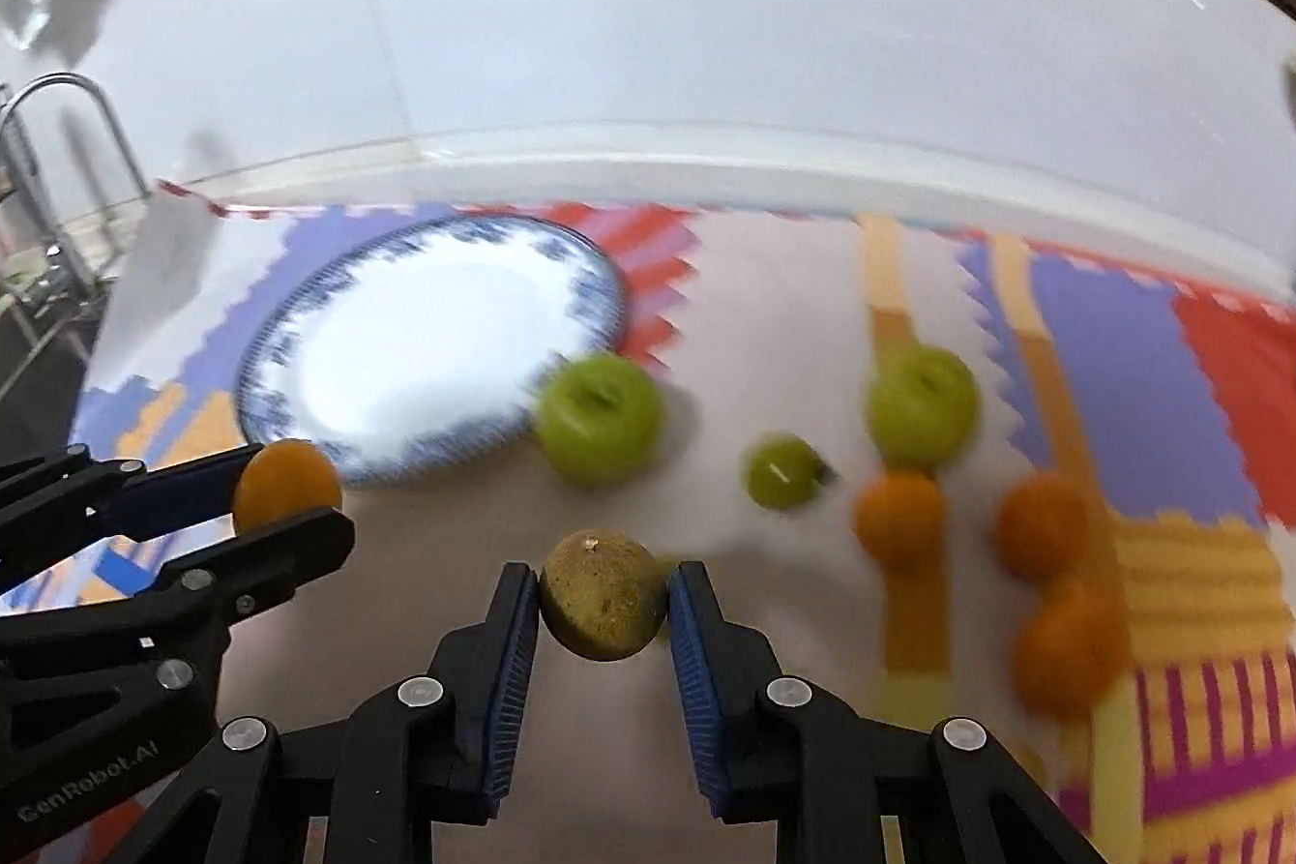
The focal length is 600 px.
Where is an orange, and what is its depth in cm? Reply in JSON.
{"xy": [290, 477], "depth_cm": 14.6}
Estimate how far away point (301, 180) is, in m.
0.421
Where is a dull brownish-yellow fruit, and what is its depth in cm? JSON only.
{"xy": [602, 585], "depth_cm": 11.4}
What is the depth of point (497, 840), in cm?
14.7
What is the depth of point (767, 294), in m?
0.305
